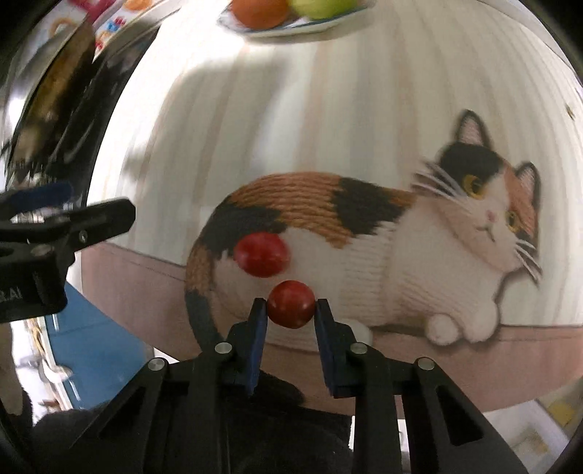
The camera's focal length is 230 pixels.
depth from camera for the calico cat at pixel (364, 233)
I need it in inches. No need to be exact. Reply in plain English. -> The calico cat at pixel (364, 233) has a depth from the camera of 5 inches.
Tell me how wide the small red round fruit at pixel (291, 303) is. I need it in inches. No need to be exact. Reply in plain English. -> The span of the small red round fruit at pixel (291, 303) from edge to edge is 1 inch.
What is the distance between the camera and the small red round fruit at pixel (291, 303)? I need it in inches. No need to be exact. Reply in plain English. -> From the lens, the small red round fruit at pixel (291, 303) is about 4 inches away.
